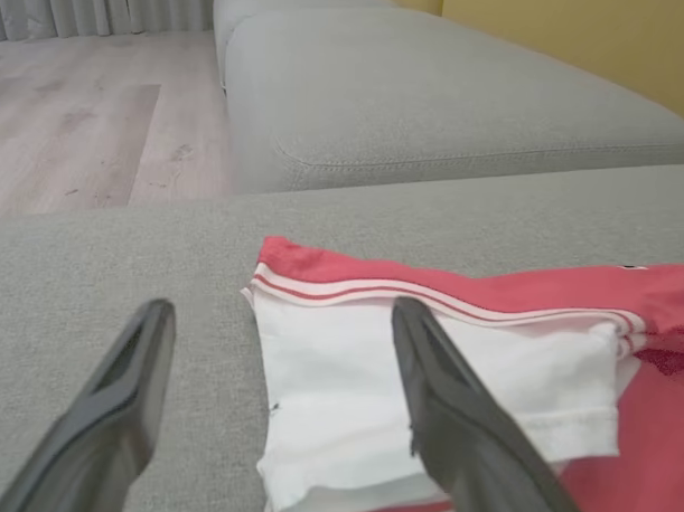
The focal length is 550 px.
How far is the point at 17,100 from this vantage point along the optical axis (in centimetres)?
199.4

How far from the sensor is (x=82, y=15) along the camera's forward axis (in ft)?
10.435

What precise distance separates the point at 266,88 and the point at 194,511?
728mm

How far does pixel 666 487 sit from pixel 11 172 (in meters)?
1.587

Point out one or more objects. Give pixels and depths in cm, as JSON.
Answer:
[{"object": "white sleeve", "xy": [352, 387], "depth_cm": 21.1}]

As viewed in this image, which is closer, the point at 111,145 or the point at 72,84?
the point at 111,145

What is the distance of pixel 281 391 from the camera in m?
0.212

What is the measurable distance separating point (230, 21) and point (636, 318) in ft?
5.463

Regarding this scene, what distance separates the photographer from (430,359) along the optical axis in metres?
0.090

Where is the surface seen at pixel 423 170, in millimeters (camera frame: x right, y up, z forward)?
(86, 92, 602)

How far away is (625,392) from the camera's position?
0.210 m

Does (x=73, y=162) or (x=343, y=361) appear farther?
(x=73, y=162)

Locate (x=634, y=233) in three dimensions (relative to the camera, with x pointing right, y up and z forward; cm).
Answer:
(17.9, 1.4, 35.4)

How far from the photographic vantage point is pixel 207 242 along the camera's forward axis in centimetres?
34.5

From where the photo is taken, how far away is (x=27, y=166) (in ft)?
4.676

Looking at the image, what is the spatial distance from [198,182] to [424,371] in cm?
133.7

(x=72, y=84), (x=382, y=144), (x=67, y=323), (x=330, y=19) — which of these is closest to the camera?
(x=67, y=323)

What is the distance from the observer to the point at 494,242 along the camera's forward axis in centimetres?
34.1
